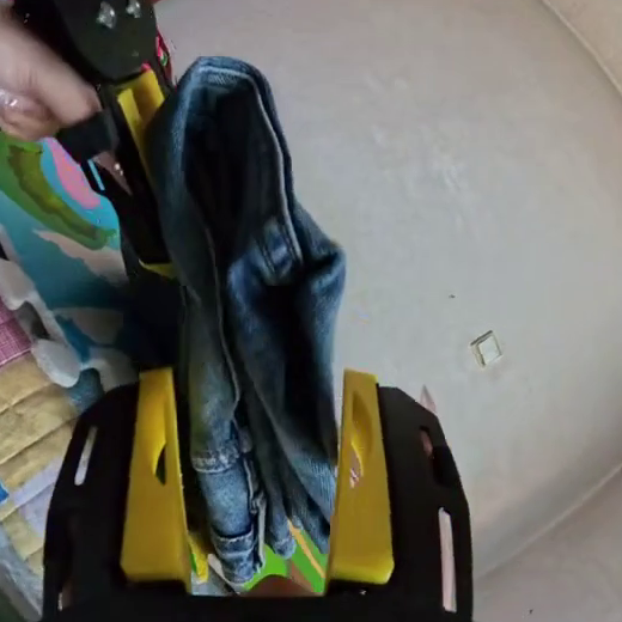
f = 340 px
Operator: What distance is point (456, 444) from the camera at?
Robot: approximately 1.45 m
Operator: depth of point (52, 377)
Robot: approximately 0.26 m
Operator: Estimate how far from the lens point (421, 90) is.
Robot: approximately 1.41 m
